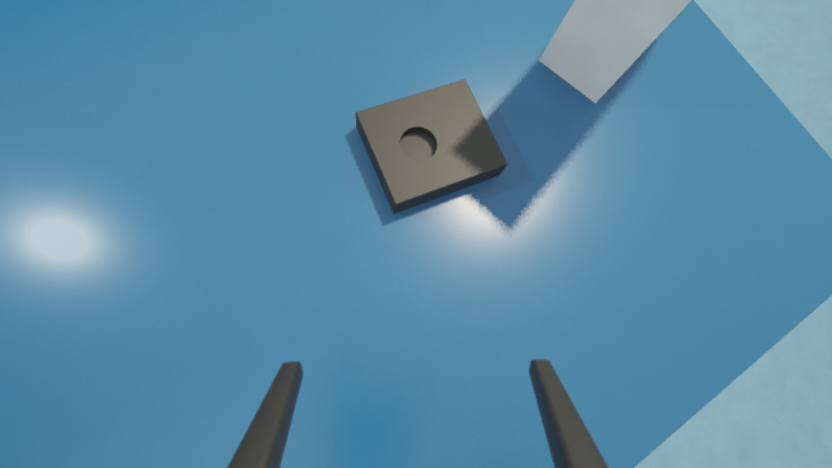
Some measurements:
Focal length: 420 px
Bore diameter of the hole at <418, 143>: 0.023 metres
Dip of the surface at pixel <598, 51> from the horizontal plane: 90°
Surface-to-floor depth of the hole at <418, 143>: 0.007 metres
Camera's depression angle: 73°
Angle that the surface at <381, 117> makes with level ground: 0°
